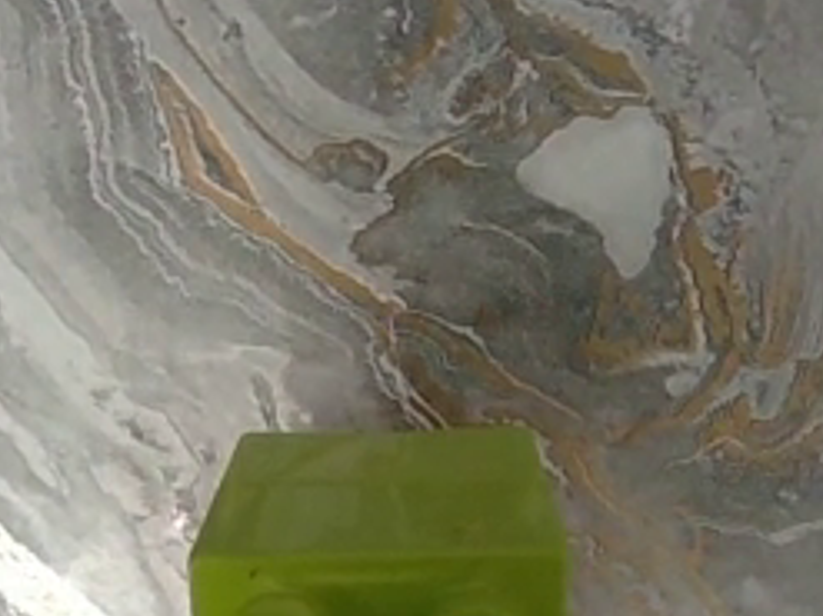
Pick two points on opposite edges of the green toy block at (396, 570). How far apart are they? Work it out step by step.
True size ≈ 2.9 cm
Edges: (191, 577), (564, 566)
Apparent size = sqrt((564 - 191)^2 + (577 - 566)^2) = 373 px
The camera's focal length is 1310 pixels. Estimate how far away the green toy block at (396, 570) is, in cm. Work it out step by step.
Distance from the camera = focal length * true size / apparent size = 1310 * 2.9 / 373 = 10.2 cm
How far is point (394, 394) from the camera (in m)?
0.18
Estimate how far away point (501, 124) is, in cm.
16.8
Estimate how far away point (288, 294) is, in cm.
17.6
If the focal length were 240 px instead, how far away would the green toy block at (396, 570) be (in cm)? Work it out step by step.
Distance from the camera = focal length * true size / apparent size = 240 * 2.9 / 373 = 1.9 cm
